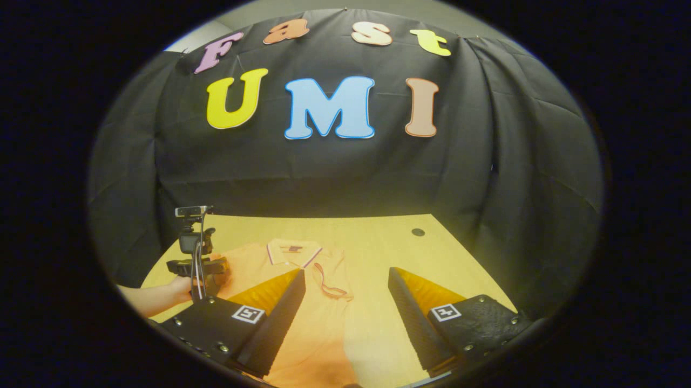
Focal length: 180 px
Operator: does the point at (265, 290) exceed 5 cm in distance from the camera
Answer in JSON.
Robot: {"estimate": true}
